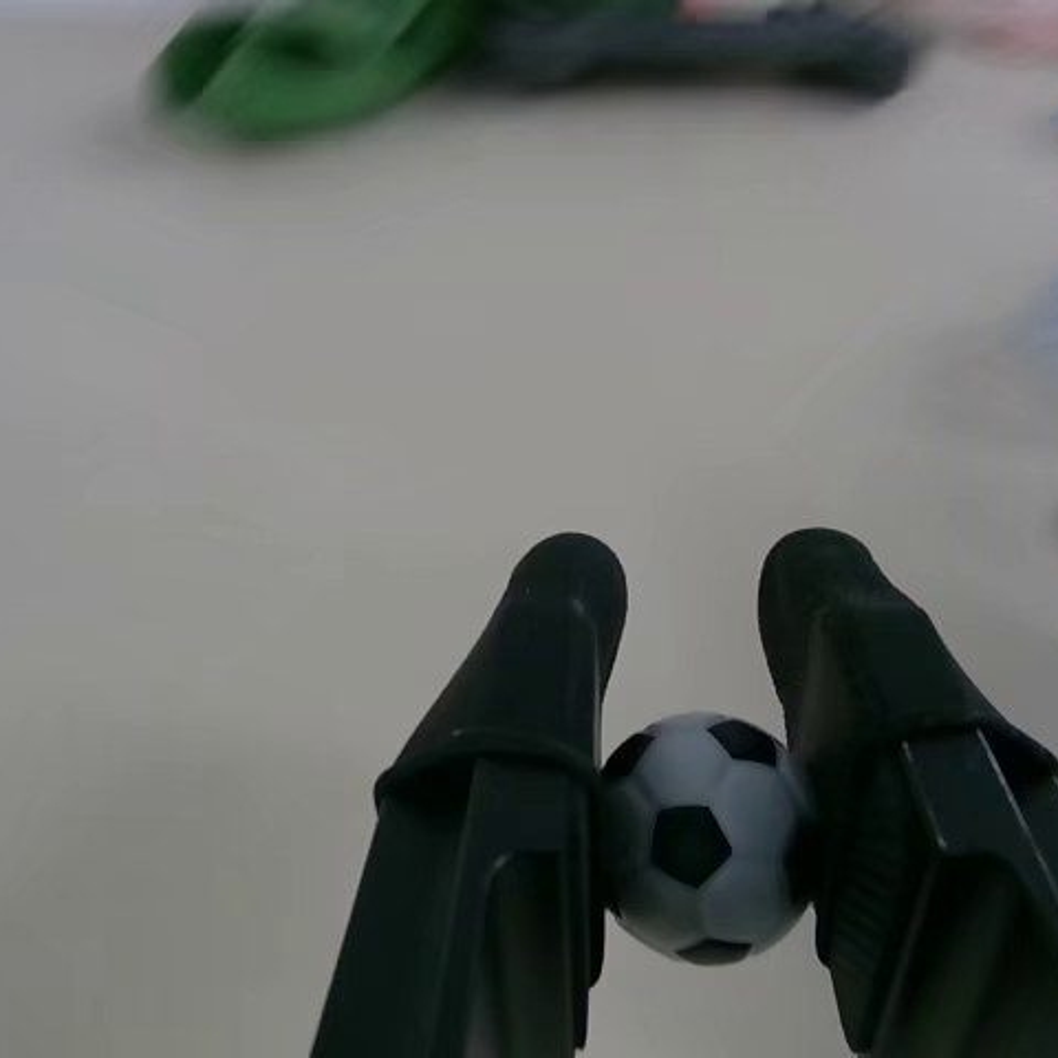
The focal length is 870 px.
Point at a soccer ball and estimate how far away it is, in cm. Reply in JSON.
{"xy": [702, 834], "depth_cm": 6.9}
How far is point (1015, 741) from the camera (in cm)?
6.3
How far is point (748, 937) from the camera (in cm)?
6.9
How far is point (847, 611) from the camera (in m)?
0.075
